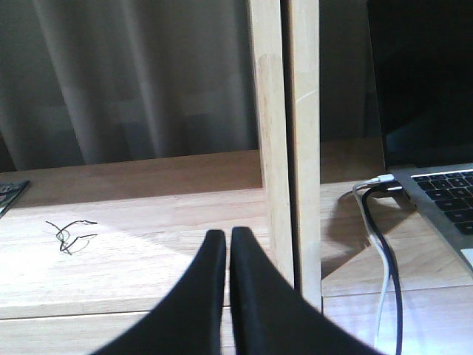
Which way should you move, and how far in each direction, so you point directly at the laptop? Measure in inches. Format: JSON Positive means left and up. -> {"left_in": -9.6, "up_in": 1.9}
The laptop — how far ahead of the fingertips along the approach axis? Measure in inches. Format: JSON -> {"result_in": 14.6}
